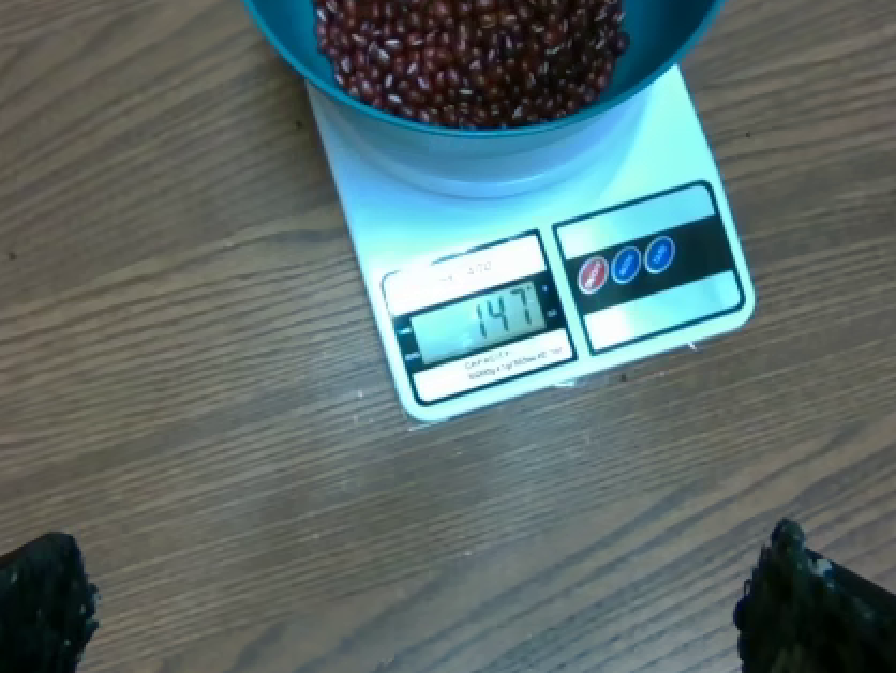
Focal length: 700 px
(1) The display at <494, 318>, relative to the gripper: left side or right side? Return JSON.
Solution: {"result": "right"}
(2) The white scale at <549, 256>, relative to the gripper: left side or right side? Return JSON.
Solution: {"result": "right"}
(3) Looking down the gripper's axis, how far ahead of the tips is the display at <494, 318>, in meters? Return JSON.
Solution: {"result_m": 0.186}
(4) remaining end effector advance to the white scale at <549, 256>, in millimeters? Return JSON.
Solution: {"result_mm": 198}
